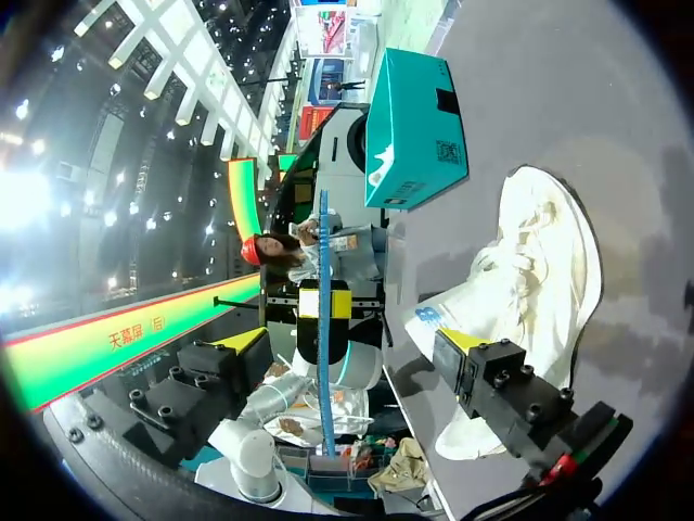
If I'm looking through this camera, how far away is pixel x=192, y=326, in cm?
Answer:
480.1 centimetres.
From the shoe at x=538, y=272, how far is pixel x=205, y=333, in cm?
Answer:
721.8 centimetres.
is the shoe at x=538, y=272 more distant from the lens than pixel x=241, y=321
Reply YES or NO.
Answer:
NO.
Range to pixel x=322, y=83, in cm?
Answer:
614.9 centimetres.
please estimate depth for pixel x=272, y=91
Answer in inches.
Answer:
256.9 inches.
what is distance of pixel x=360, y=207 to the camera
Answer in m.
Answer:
2.651 metres.
